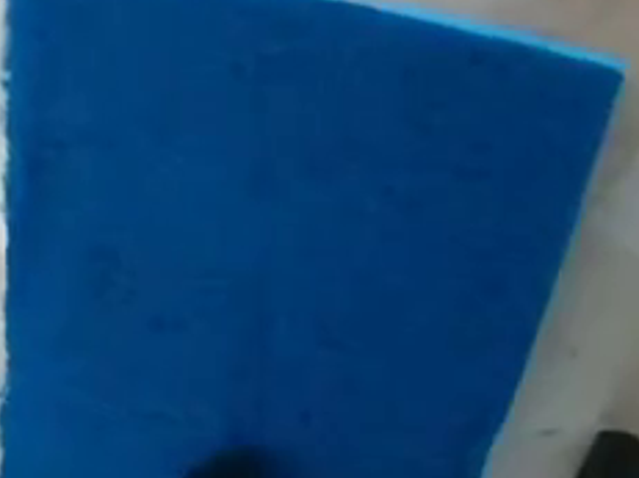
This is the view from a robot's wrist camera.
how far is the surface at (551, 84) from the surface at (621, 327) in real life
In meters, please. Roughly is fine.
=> I'd say 0.03 meters.
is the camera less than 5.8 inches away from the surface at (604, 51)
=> Yes.
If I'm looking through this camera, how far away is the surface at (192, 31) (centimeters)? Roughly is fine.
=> The depth is 10 centimeters.
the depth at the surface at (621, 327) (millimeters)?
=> 101 millimeters or so.
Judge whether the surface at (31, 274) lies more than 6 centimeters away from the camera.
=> Yes.
